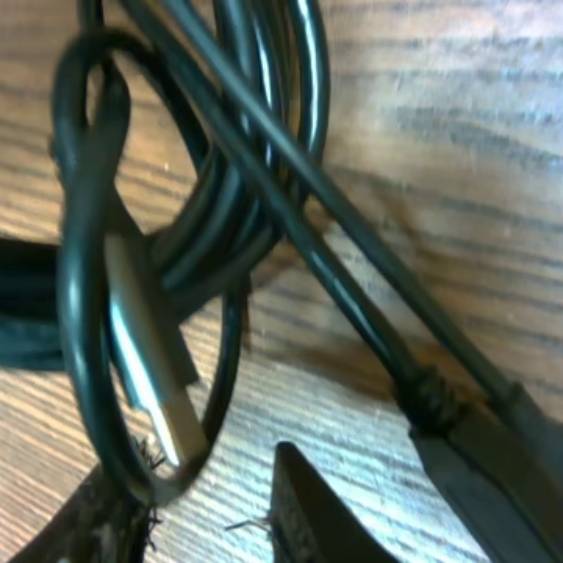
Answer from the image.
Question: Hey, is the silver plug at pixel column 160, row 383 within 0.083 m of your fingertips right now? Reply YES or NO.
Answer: YES

